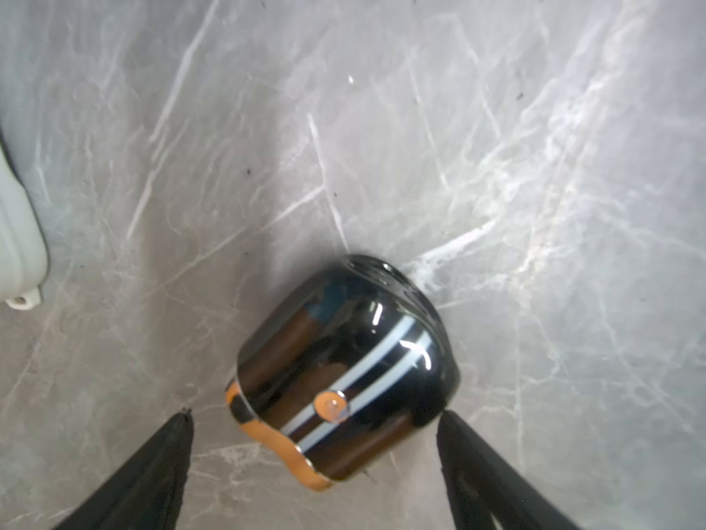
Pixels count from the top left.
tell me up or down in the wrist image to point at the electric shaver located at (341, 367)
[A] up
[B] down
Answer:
A
